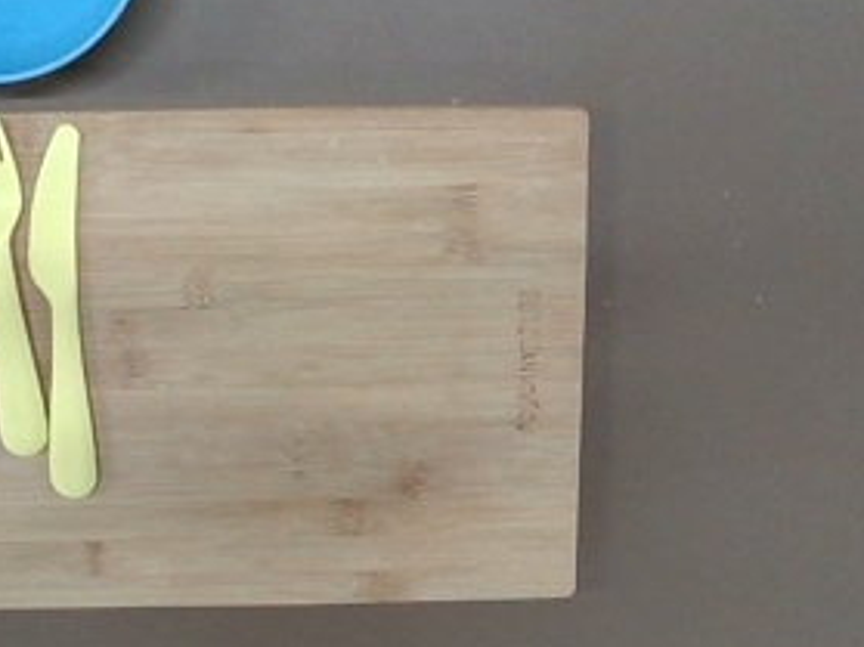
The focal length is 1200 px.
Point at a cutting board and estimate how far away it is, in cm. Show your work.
Location: (233, 354)
Endpoints: (222, 112), (222, 605)
Size in pixels = 605 - 112 = 493 px
Actual size ~ 23.6 cm
Depth = focal length * actual size / size in pixels = 1200 * 23.6 / 493 = 57.4 cm
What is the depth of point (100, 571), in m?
0.57
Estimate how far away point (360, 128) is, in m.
0.54
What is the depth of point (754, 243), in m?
0.57
